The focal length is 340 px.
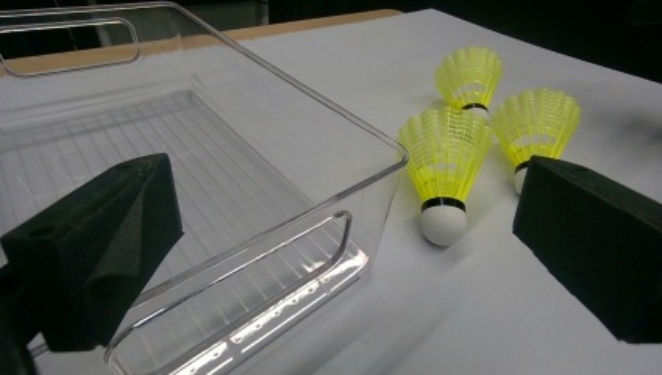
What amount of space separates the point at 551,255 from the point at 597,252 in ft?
0.038

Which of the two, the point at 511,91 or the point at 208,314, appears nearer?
the point at 208,314

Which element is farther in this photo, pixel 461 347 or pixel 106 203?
pixel 461 347

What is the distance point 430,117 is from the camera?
0.224 meters

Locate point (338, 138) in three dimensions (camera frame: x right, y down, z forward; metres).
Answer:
(0.003, -0.025, 0.173)

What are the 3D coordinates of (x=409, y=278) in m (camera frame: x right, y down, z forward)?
(0.043, 0.050, 0.187)

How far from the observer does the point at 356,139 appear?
0.530 ft

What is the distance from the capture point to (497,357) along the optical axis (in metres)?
0.159

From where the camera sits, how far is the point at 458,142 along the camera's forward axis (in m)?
0.220

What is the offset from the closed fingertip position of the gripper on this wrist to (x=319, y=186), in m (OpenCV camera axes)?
(-0.013, 0.004, 0.130)

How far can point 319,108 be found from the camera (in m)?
0.175

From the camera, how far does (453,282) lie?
7.43 inches

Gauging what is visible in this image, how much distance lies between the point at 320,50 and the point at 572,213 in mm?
417

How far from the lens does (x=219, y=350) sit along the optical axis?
0.483 feet

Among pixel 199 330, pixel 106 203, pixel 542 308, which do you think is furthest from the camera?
pixel 542 308

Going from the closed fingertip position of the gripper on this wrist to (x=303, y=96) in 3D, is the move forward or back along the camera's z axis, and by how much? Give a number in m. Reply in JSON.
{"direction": "forward", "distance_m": 0.073}

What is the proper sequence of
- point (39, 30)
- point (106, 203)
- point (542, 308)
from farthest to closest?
1. point (39, 30)
2. point (542, 308)
3. point (106, 203)

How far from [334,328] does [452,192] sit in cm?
10.6

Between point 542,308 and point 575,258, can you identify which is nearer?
point 575,258

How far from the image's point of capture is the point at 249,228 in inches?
7.98

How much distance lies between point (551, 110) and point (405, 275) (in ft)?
0.566

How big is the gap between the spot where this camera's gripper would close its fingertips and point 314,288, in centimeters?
6.9

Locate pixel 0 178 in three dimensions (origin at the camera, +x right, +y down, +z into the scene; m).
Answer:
(-0.210, -0.006, 0.214)

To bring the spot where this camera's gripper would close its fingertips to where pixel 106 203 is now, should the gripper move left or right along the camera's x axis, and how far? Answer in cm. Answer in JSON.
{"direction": "left", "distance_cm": 4.6}

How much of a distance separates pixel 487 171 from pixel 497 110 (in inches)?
1.98

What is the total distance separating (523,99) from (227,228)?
0.777 ft

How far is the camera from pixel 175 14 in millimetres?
264
